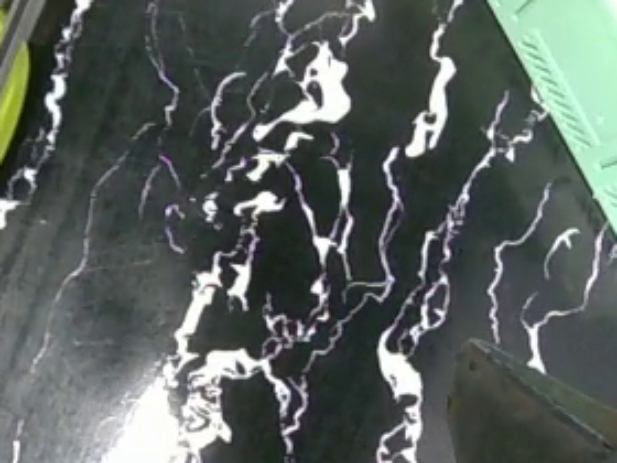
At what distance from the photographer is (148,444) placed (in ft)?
1.305

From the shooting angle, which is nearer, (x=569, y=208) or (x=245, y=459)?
(x=245, y=459)

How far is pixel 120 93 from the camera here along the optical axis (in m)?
0.413

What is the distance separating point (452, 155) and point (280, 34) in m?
0.102

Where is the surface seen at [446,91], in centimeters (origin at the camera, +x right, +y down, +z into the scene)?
(6.6, -6.8, 43.1)

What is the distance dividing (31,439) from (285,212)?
0.161 meters

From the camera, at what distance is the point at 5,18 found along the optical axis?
14.18 inches

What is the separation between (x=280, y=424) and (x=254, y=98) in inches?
6.15

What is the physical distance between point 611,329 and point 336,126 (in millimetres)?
163

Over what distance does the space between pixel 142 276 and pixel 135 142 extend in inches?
2.56

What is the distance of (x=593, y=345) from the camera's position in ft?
1.400

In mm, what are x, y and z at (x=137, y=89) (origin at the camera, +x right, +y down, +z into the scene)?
(-83, -69, 414)

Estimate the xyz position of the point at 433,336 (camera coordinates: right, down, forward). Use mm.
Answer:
(58, 50, 418)

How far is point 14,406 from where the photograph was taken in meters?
0.392

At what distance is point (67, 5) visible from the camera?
1.358 feet

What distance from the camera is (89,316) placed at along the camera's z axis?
400mm

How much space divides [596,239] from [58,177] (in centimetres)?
26.0

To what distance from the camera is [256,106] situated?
42.0 cm

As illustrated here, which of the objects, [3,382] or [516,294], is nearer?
[3,382]

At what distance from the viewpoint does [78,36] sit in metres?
0.413

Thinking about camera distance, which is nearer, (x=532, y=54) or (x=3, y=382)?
(x=3, y=382)
